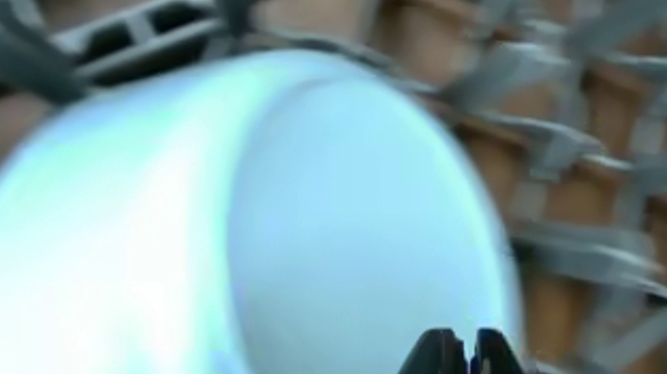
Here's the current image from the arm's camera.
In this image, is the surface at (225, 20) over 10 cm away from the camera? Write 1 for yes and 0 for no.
1
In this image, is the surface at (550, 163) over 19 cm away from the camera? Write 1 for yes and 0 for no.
1
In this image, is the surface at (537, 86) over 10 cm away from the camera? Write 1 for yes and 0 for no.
1
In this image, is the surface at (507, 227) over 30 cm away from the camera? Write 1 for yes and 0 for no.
0
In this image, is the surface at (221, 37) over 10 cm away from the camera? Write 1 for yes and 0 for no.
1
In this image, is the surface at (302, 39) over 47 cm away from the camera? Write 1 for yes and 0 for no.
0
